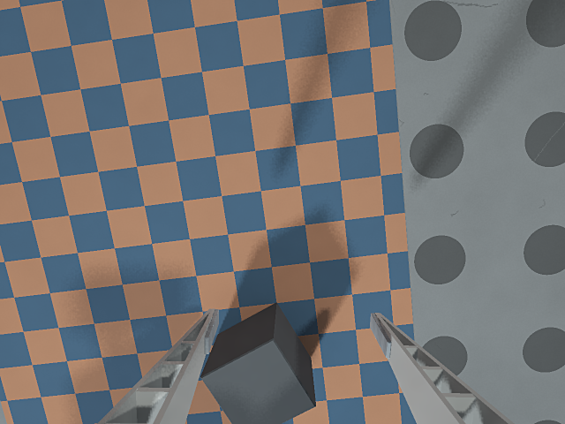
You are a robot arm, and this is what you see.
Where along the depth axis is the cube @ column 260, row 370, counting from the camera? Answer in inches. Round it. Seen from the camera, the cube @ column 260, row 370 lies at a depth of 6 inches.
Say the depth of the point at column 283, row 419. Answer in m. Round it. The point at column 283, row 419 appears at a camera distance of 0.16 metres.
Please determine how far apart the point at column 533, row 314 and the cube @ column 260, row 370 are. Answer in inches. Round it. The actual distance between the point at column 533, row 314 and the cube @ column 260, row 370 is close to 6 inches.
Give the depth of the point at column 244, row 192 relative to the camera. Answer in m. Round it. The distance from the camera to the point at column 244, row 192 is 0.18 metres.
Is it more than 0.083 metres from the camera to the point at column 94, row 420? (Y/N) Y.
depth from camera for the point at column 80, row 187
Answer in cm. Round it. The point at column 80, row 187 sits 18 centimetres from the camera.
